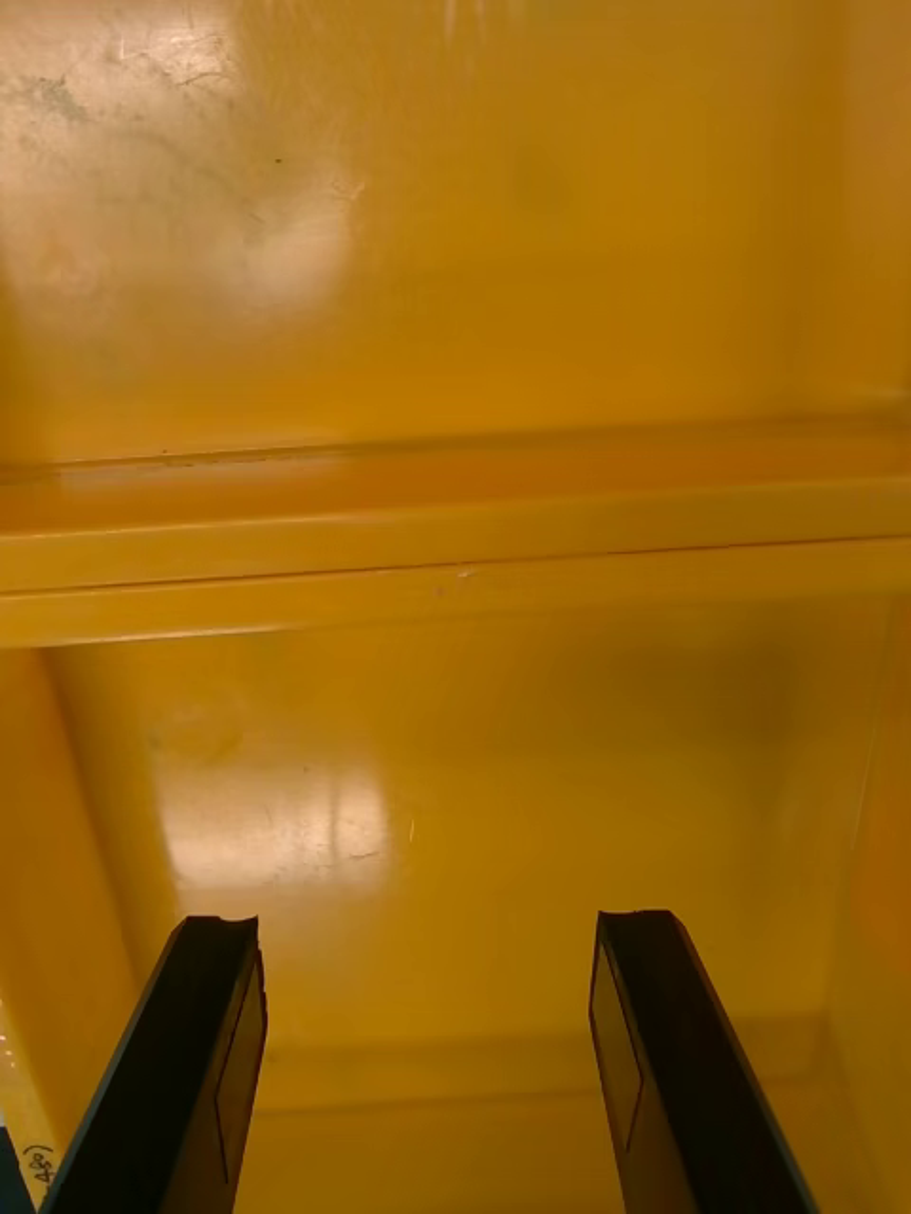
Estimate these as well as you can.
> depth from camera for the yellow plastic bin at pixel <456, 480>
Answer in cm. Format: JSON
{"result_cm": 20.1}
